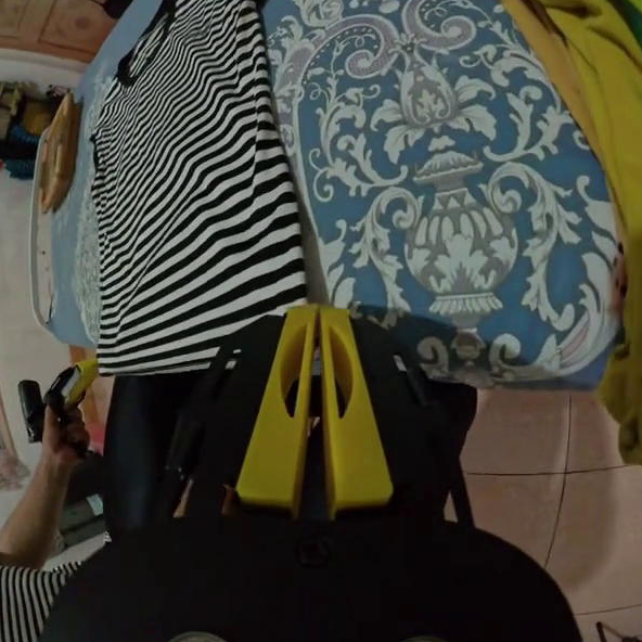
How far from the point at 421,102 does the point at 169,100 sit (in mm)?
398

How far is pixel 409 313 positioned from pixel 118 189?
591 millimetres

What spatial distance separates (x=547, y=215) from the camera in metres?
0.15

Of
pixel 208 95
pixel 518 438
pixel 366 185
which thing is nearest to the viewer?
pixel 366 185

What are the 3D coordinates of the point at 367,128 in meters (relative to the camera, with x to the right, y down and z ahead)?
(0.037, -0.150, 0.210)

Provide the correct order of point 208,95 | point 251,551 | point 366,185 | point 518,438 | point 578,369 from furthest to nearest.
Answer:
point 518,438 → point 208,95 → point 366,185 → point 578,369 → point 251,551

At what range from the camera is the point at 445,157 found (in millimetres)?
182

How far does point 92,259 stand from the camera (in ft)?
2.07

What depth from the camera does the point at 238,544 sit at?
46 mm

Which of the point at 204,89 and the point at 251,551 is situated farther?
the point at 204,89

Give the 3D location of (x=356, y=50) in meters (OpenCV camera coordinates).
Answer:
(0.033, -0.237, 0.205)

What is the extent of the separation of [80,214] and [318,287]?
0.88m

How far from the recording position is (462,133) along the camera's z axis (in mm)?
172

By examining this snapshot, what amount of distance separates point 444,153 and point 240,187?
0.20 meters

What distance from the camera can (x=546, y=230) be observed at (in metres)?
0.15

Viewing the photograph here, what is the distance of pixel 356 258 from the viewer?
22.5 cm

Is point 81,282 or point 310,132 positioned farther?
point 81,282

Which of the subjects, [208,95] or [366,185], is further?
[208,95]

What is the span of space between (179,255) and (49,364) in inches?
140.55

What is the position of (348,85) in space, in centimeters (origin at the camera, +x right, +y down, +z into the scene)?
(2.5, -19.9, 21.4)

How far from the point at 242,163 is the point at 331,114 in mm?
106

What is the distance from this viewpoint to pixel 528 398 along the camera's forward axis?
0.63m

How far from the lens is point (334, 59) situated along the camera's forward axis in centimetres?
21.7
